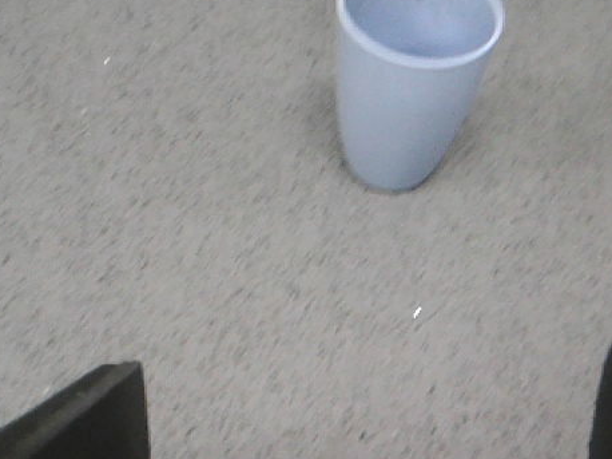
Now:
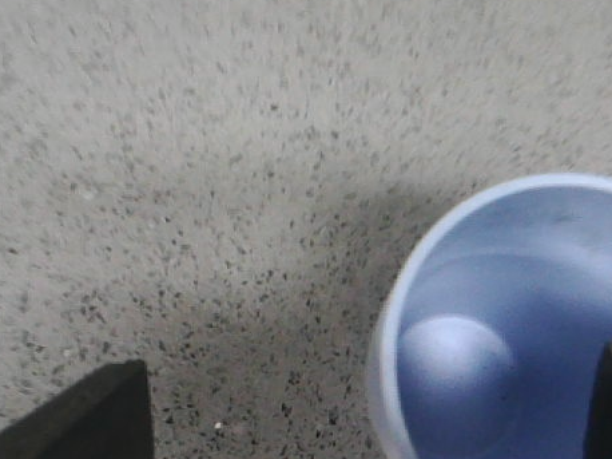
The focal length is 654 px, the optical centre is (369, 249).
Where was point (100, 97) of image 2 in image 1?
[194, 37]
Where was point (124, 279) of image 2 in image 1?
[206, 108]
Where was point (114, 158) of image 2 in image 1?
[201, 61]
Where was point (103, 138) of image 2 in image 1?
[195, 53]
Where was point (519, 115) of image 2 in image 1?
hidden
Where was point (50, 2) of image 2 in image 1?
[168, 1]
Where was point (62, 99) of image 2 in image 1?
[174, 38]
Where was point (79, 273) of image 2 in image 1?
[182, 105]
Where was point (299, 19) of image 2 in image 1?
[300, 10]
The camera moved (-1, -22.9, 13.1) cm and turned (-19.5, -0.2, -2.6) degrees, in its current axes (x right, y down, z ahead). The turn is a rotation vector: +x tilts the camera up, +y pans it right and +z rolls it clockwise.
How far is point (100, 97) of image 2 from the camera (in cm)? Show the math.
Same point in image 1: (194, 37)
Lens distortion: small
With the camera's turn undone = (194, 37) rotated by (19.5, 0.2, 2.6) degrees = (179, -262)
Shift in y = -262 - 97 = -359 px
Pixels from centre = -262 - 249 = -511 px
Depth = (focal length · move down - pixels from centre · move ahead) / shift = (654 · (-22.9) - (-511) · 13.1) / (-359) = (-14976.6 - (-6694.1)) / (-359) = -8282.5 / (-359) = 23.1 cm
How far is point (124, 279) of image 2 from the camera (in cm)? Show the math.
Same point in image 1: (206, 108)
Lens distortion: small
With the camera's turn undone = (206, 108) rotated by (19.5, 0.2, 2.6) degrees = (197, -163)
Shift in y = -163 - 279 = -442 px
Pixels from centre = -163 - 249 = -412 px
Depth = (focal length · move down - pixels from centre · move ahead) / shift = (654 · (-22.9) - (-412) · 13.1) / (-442) = (-14976.6 - (-5397.2)) / (-442) = -9579.4 / (-442) = 21.7 cm
